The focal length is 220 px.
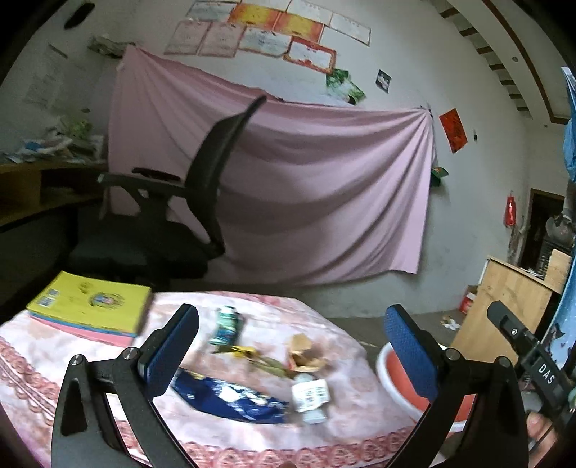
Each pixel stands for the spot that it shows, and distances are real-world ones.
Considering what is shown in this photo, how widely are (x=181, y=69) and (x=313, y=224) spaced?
1.042 metres

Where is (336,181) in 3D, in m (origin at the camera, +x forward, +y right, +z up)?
(1.072, 0.238, 0.307)

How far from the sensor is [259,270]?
109.1 cm

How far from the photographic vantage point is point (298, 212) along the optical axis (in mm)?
1065

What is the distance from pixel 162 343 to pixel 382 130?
53.05 inches

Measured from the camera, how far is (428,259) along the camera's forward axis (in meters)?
1.459

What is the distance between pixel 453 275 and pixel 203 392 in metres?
2.174

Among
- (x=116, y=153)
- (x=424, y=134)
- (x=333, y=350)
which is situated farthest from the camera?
(x=424, y=134)

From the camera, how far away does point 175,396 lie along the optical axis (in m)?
0.158

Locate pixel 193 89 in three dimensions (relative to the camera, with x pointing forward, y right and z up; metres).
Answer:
(0.755, -0.436, 0.693)

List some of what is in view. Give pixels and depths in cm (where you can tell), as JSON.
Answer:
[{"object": "white labelled bottle", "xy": [310, 396], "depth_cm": 19.1}, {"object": "pink sheet", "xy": [306, 198], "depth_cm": 105.1}, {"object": "blue snack wrapper", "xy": [230, 396], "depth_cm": 17.2}, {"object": "black office chair", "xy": [173, 216], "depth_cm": 87.7}, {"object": "yellow-green wrapper", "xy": [252, 355], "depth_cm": 25.2}, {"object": "pink-clothed table", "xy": [54, 367]}]

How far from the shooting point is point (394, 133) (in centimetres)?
109.8

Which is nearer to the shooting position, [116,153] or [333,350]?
[333,350]

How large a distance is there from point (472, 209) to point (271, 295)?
6.243 feet

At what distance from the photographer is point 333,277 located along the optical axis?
122.0cm

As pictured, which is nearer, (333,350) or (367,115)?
(333,350)

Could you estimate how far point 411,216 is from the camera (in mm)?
1245

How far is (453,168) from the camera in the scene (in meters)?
1.320
